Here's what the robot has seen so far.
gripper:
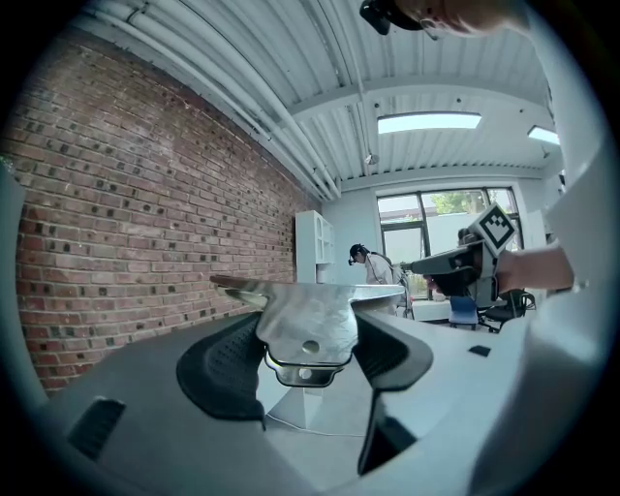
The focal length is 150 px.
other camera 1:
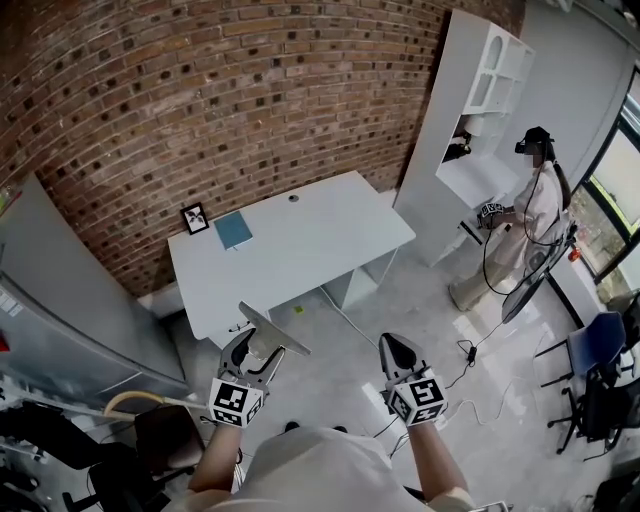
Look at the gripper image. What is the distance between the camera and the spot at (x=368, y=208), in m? 2.72
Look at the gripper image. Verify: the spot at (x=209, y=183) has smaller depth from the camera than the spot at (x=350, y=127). Yep
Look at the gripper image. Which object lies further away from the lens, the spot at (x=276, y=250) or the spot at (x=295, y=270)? spot at (x=295, y=270)
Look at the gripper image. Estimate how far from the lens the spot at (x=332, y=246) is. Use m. 2.50
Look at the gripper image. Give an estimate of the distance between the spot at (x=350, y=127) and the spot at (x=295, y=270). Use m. 2.01
